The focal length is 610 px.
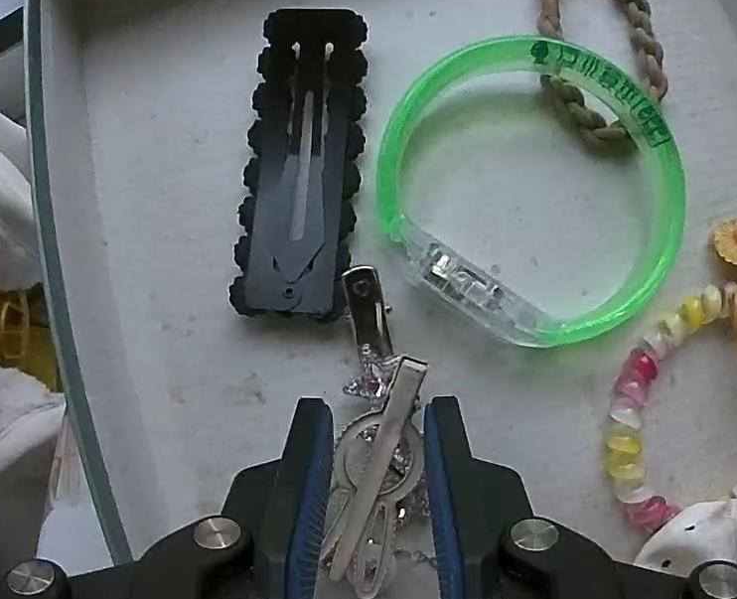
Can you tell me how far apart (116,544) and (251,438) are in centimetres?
4.4

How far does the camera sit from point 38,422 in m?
0.518

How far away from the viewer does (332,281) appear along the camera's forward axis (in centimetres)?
14.4

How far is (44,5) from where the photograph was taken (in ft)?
0.442

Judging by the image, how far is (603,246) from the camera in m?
0.152

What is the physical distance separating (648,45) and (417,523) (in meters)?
0.146

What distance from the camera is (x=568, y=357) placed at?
149mm

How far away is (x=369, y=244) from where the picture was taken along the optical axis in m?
0.152

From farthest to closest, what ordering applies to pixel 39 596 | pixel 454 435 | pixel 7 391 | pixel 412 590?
pixel 7 391 → pixel 412 590 → pixel 454 435 → pixel 39 596

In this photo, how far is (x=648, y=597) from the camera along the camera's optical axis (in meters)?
0.072

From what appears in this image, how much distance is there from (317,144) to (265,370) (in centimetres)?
5.7

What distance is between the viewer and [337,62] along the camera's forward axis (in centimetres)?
15.0

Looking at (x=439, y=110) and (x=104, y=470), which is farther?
(x=439, y=110)

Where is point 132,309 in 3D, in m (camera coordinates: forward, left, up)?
(0.152, 0.062, -0.003)

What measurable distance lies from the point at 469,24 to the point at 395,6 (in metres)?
0.022

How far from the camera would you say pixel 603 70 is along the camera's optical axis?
13.8 cm

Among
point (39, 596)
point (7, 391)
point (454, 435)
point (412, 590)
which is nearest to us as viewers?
point (39, 596)

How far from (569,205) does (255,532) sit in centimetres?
11.3

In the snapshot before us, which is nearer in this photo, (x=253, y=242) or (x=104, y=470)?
(x=104, y=470)

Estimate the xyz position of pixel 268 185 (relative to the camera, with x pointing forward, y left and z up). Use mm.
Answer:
(148, 25, 28)

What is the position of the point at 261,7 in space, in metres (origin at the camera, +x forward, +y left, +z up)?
(0.161, 0.031, 0.084)
